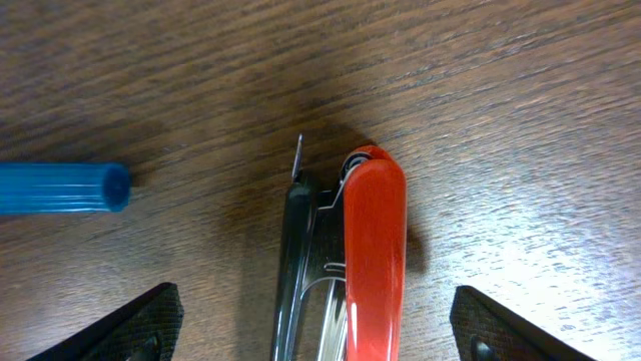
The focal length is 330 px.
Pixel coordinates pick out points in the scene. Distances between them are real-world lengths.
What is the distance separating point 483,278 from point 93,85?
0.136m

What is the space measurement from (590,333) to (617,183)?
0.055 m

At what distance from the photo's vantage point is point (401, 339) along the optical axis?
11.5 cm

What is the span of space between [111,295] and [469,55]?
139 mm

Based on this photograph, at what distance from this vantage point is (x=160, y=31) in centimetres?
9.0

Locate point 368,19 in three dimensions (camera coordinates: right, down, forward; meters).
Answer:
(0.014, -0.044, 0.089)

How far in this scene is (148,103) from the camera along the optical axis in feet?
0.314

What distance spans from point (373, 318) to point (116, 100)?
0.313ft

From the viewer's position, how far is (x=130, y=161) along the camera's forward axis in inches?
3.95

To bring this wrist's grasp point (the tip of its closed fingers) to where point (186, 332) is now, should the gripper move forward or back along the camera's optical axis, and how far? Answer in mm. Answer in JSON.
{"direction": "forward", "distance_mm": 22}

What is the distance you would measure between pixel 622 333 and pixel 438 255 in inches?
2.88

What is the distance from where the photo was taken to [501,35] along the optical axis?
8.9 cm

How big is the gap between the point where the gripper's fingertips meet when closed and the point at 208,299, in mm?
42

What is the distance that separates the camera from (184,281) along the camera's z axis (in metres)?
0.111

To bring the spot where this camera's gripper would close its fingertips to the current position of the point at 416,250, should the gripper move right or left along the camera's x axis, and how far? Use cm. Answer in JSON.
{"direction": "right", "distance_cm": 3.2}

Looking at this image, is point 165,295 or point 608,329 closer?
point 165,295

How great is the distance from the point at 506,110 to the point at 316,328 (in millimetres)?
94

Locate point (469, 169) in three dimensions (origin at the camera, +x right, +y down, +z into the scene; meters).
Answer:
(0.046, -0.003, 0.099)

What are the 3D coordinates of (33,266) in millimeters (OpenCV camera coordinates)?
(-98, 30, 111)

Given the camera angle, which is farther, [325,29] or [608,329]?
[608,329]

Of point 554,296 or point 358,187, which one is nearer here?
point 358,187

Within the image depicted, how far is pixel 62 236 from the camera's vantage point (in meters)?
0.108

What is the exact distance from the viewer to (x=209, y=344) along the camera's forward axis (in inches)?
4.64

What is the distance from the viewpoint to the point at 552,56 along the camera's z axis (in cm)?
9.0

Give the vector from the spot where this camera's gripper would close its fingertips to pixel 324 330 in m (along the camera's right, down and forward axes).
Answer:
(0.002, 0.013, 0.008)
